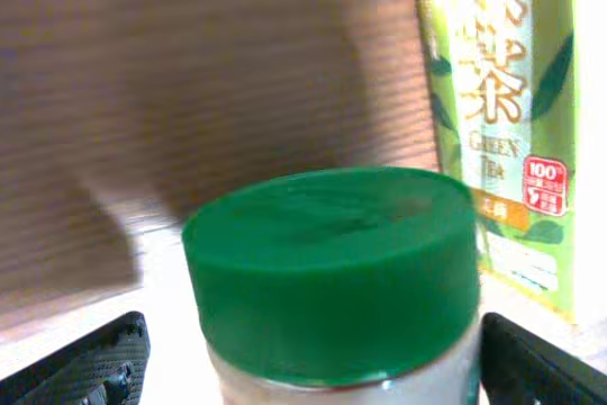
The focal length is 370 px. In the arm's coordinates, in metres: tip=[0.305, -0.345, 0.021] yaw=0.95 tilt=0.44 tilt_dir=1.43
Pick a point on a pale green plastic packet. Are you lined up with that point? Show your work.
Pale green plastic packet: at (499, 41)
Spot straight below the gripper: (270, 282)
Error right in the picture: about 0.051 m
Error up in the picture: about 0.073 m
Picture right, in the arm's axes = (cos(yaw), sin(yaw)) = (cos(0.95), sin(0.95)) = (0.582, 0.813)
Picture up, in the arm's axes = (-sin(yaw), cos(yaw)) = (-0.813, 0.582)
Move = error right * picture right + error up * picture up = 0.051 * (0.582, 0.813) + 0.073 * (-0.813, 0.582) = (-0.030, 0.084) m
Goal = tip + move = (0.305, -0.345) + (-0.030, 0.084) = (0.275, -0.261) m
Length of the move = sqrt((-0.030)^2 + 0.084^2) = 0.089 m
Lined up (within 0.02 m)? 0.089 >= 0.02, so no
